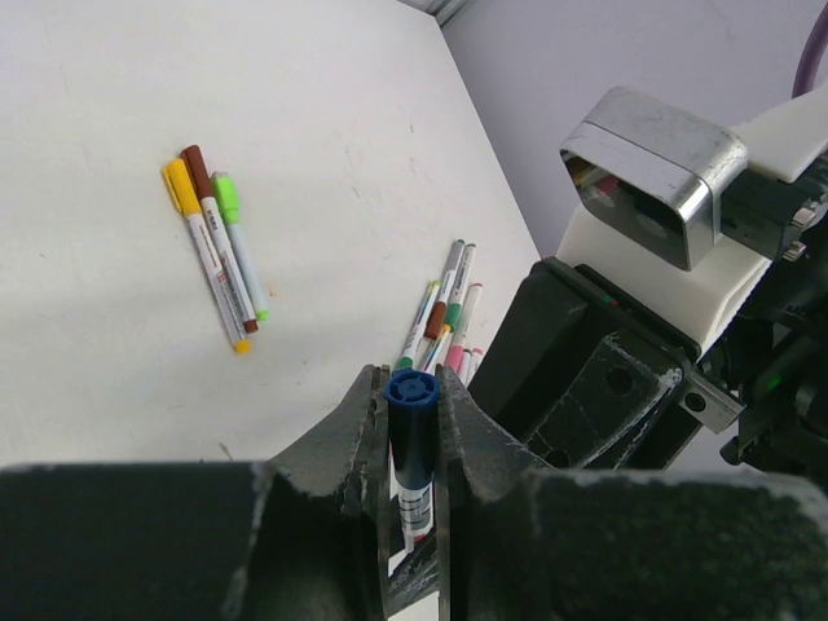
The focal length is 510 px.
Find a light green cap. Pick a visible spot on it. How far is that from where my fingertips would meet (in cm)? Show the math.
Where the fingertips would meet: at (414, 377), depth: about 14.9 cm
Light green cap: at (223, 184), depth: about 36.0 cm
Forward = object depth - fingertip depth = 36.0 - 14.9 = 21.1 cm
Right of the fingertips: about -13.7 cm
Down from the fingertips: about -11.2 cm
Distance = sqrt(forward^2 + right^2 + down^2) = sqrt(21.1^2 + (-13.7)^2 + (-11.2)^2) = 27.5 cm
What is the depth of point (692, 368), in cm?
15.2
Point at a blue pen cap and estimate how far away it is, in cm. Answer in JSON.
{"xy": [412, 391], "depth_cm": 12.0}
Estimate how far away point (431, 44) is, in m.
0.683
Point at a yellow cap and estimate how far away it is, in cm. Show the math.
Pixel: (176, 175)
Edges: (171, 162), (190, 214)
Span in pixels = sqrt((190 - 171)^2 + (214 - 162)^2) = 55 px
Real span: about 3.9 cm
Depth = focal length * real span / span in pixels = 510 * 3.9 / 55 = 36.2 cm
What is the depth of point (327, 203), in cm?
44.3
